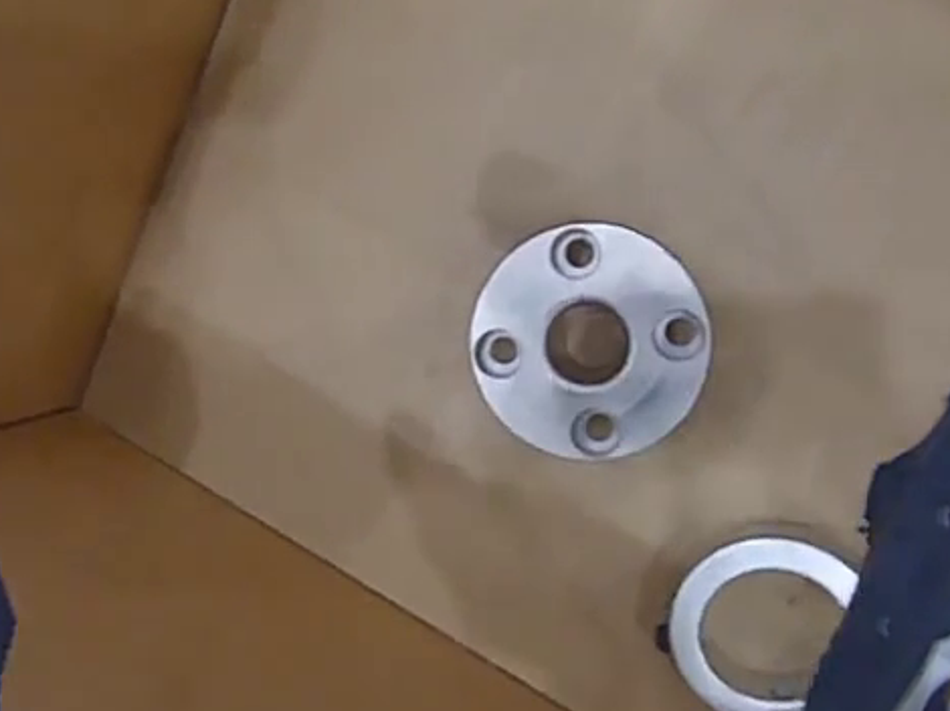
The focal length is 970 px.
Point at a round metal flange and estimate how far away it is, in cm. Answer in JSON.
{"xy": [591, 334], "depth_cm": 23.2}
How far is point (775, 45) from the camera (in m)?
0.219
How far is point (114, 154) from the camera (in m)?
0.247
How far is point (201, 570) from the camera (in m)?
0.245
